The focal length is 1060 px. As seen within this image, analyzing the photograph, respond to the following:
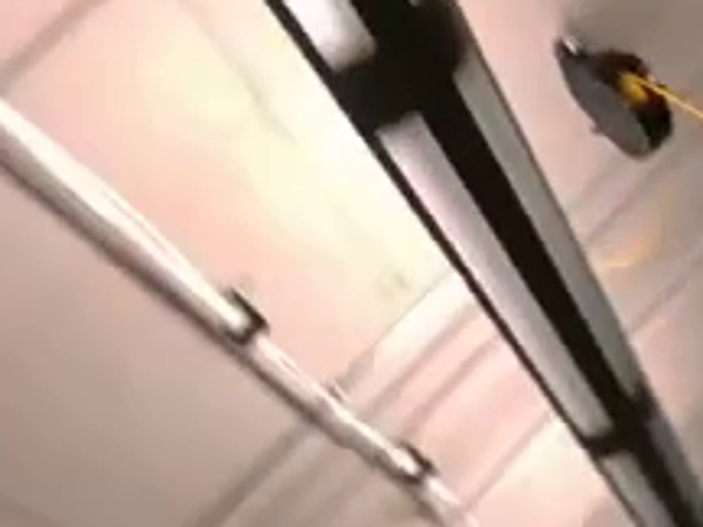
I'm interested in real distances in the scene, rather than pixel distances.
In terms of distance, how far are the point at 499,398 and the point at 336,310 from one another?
72.4 centimetres

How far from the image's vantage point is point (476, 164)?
125.6 centimetres

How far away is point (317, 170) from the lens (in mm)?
2255

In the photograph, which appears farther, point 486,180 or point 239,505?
point 239,505

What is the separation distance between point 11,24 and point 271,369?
93.7 centimetres

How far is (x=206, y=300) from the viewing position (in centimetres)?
224.4

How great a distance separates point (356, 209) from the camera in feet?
7.697

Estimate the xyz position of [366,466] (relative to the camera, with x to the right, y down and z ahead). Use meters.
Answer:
(0.042, 0.554, 2.858)

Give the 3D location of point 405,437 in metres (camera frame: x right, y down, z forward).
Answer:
(0.150, 0.478, 2.880)

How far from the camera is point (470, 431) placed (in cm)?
299.9

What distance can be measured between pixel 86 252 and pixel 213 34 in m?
0.467

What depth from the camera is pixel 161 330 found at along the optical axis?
226.2cm

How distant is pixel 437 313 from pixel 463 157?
1493 mm

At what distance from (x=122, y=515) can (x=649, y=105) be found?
5.066 ft

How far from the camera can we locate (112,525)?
8.150ft

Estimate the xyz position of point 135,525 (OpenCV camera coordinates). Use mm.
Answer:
(-500, 617, 2527)

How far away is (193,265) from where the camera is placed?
2209 mm

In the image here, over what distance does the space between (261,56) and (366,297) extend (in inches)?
26.62

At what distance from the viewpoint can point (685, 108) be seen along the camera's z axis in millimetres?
2671
